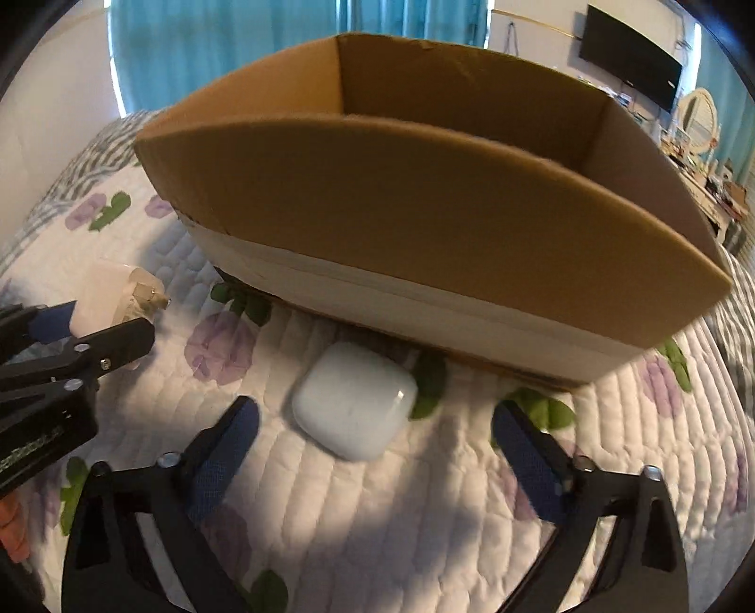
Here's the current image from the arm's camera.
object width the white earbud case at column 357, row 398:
1.9 inches.
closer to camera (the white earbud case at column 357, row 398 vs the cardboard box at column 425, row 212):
The cardboard box.
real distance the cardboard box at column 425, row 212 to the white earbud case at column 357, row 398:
3.3 inches.
